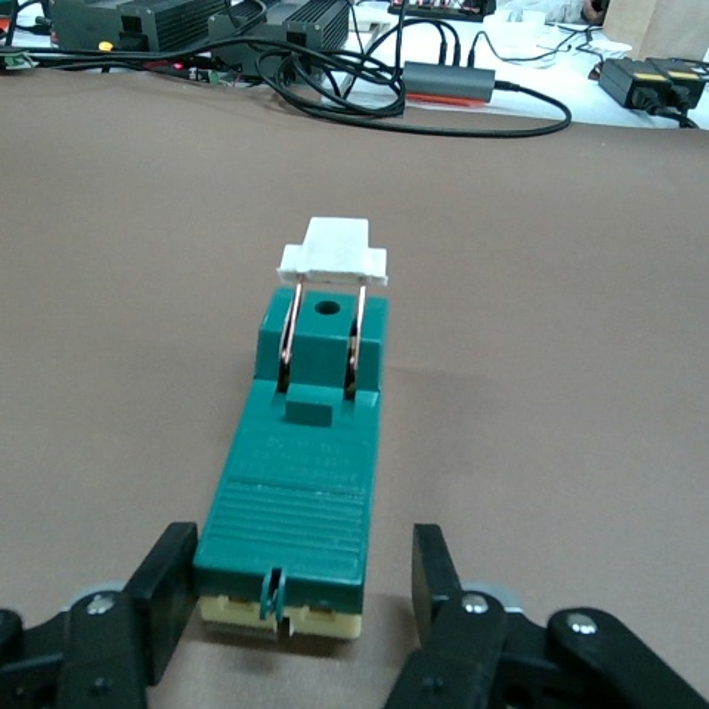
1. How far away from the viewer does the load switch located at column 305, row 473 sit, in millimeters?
162
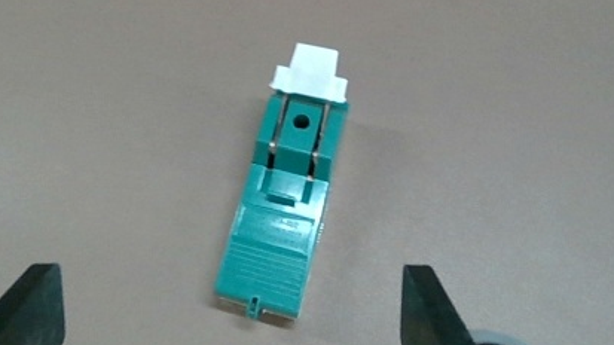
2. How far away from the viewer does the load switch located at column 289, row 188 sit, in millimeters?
297
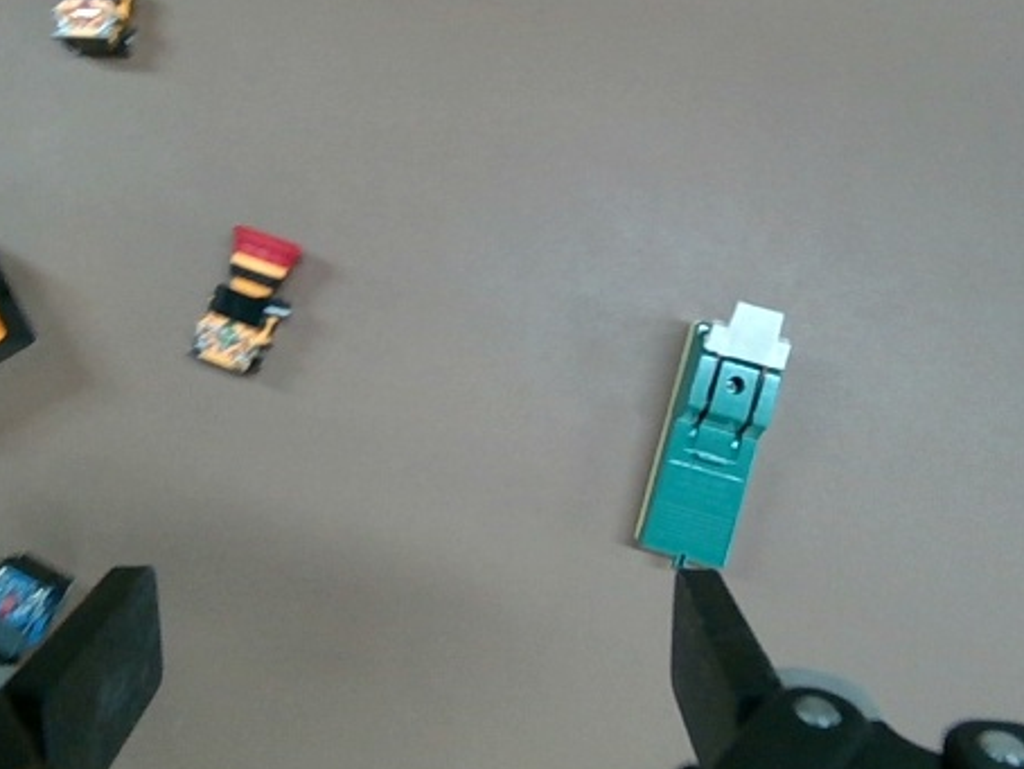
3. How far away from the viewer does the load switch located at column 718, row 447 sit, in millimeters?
440
